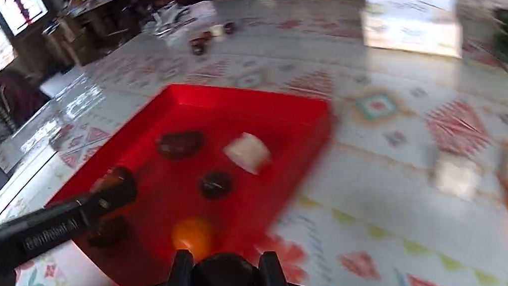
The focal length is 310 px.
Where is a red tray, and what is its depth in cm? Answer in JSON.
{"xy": [292, 126], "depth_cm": 31.1}
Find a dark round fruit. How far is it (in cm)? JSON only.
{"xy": [217, 182], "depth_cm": 26.4}
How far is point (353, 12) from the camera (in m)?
0.491
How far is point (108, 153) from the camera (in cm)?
36.5
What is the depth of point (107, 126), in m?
0.471
